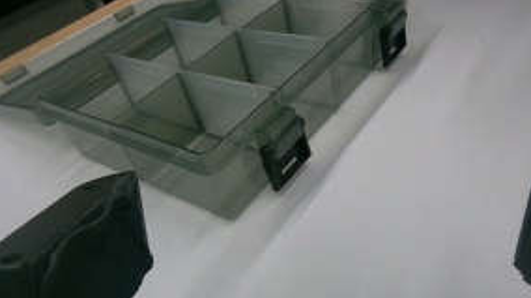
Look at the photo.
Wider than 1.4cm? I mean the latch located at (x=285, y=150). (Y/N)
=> Y
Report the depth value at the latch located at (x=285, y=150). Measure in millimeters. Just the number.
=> 184
